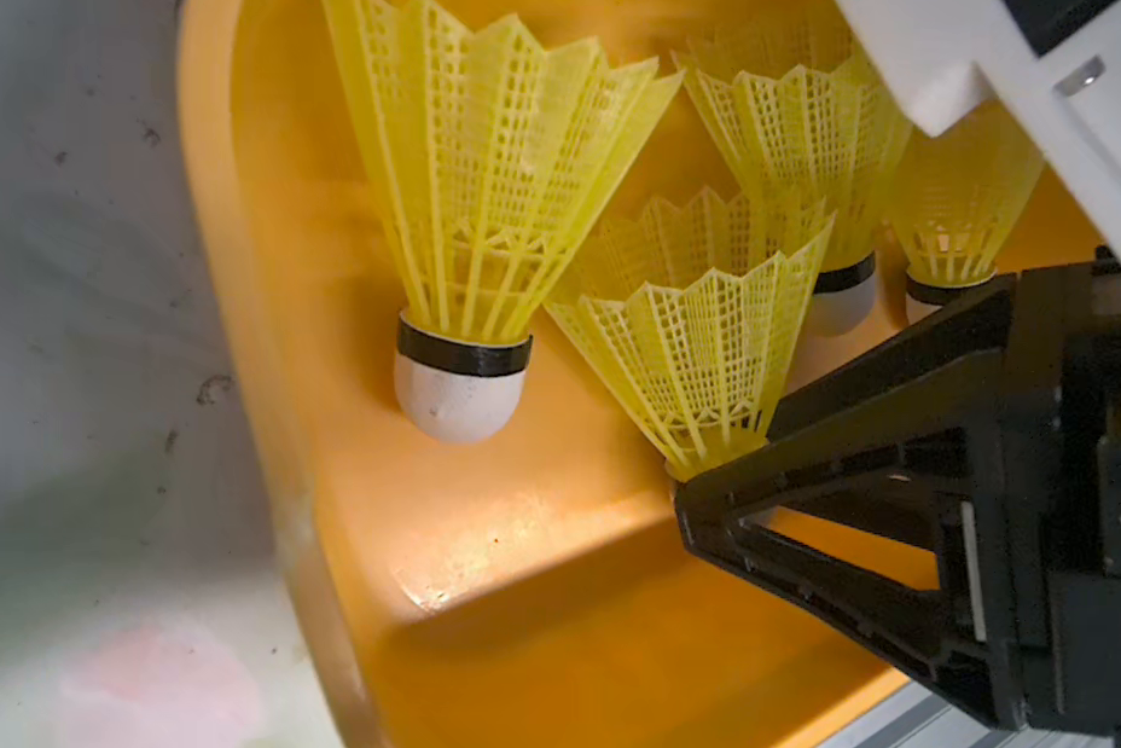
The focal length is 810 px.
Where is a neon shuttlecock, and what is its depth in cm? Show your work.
Pixel: (500, 129)
Endpoints: (397, 392), (504, 18)
Span in the image = sqrt((504 - 397)^2 + (392 - 18)^2) = 389 px
Real span ≈ 6.8 cm
Depth = focal length * real span / span in the image = 810 * 6.8 / 389 = 14.2 cm
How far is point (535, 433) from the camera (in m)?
0.20
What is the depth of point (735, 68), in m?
0.20
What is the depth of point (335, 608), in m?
0.11
